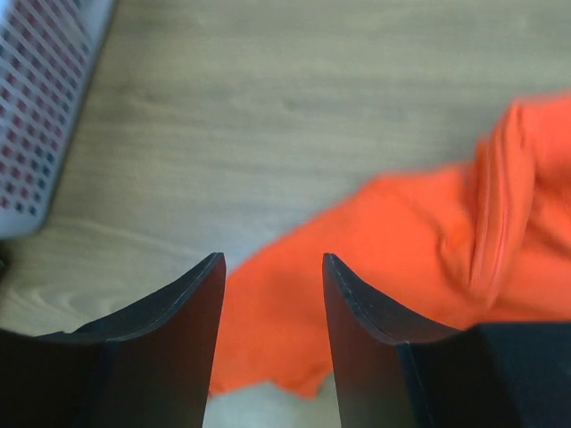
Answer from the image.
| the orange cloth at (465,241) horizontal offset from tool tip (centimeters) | 10.6 to the right |
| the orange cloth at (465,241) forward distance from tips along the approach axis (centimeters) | 3.4 |
